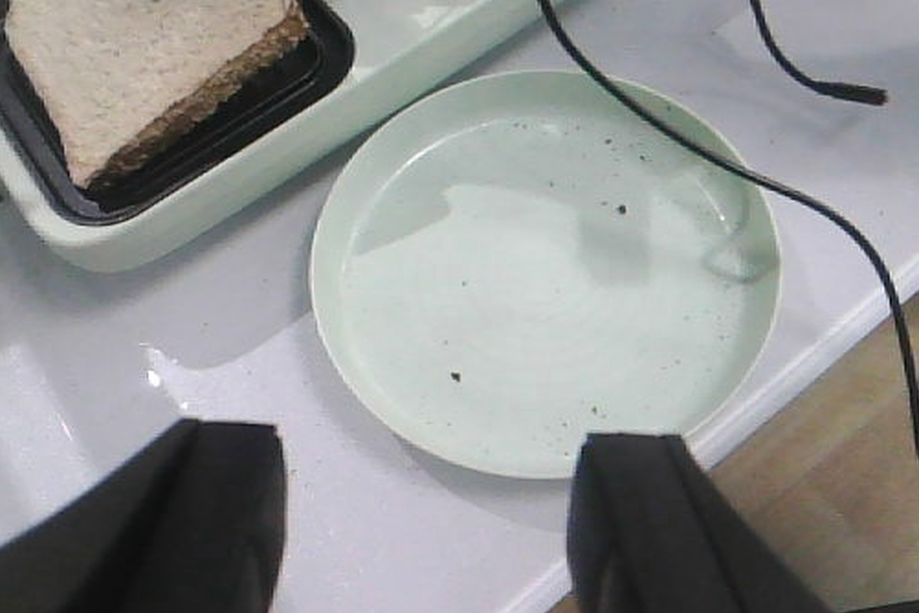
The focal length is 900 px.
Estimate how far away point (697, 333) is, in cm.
36.0
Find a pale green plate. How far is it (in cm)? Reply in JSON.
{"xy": [536, 278], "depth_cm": 38.0}
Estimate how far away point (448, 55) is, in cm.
38.8
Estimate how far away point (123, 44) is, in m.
0.351
